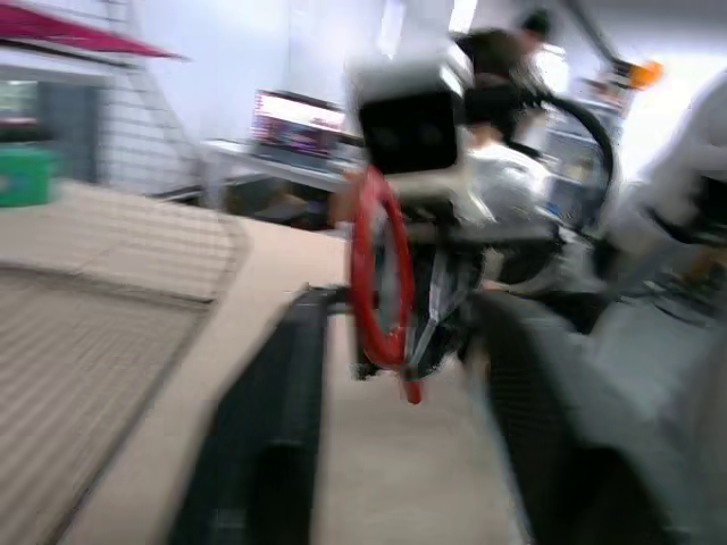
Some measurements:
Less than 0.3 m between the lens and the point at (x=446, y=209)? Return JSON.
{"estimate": true}

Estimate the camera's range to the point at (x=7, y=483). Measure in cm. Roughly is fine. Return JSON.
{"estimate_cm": 23}

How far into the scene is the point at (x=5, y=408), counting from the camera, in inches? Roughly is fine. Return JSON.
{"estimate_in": 11}

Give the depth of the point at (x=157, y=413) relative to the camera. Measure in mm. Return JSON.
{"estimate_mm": 295}

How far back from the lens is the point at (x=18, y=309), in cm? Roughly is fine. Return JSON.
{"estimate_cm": 37}

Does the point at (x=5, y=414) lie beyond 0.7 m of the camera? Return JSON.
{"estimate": false}

